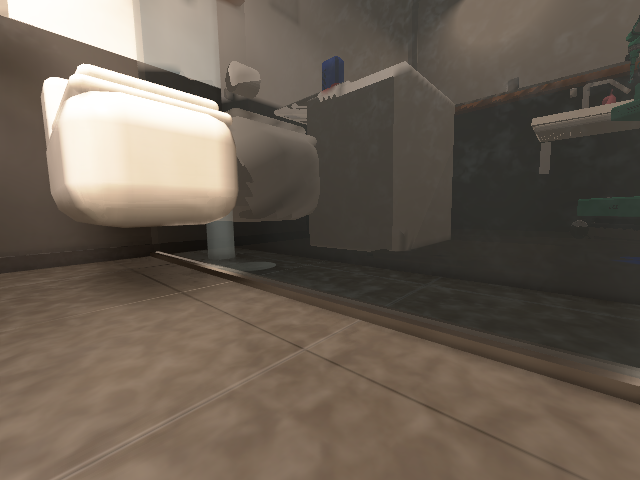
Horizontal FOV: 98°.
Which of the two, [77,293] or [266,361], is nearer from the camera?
[266,361]

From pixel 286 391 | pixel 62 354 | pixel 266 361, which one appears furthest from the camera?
pixel 62 354

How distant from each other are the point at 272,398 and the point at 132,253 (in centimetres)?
134.2

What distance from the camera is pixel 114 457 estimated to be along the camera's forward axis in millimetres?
242

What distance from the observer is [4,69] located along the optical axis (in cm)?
102.5

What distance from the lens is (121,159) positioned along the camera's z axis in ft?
1.898

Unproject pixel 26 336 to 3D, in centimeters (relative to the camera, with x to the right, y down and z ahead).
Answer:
(-52.0, 17.1, 48.8)

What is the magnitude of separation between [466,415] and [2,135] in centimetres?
163.7

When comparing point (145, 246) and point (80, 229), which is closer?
point (80, 229)

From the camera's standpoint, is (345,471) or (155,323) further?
(155,323)

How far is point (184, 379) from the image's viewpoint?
13.91 inches

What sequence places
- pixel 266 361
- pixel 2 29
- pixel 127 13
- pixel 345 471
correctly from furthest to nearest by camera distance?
pixel 127 13
pixel 2 29
pixel 266 361
pixel 345 471

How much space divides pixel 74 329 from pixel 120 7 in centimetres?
152.1

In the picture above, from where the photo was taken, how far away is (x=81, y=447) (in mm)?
253

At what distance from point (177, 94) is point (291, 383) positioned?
757 millimetres

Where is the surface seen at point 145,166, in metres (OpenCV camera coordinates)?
(-0.385, -0.162, 0.608)

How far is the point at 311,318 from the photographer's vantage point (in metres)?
0.547

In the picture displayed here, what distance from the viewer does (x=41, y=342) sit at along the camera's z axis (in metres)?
0.464

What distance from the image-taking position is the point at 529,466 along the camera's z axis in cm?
22.6

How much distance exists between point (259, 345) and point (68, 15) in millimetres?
1614

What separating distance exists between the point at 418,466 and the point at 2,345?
2.127ft

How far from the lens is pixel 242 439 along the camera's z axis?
0.258m

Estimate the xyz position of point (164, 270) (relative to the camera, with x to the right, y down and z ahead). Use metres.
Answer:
(-0.586, 0.115, 1.038)
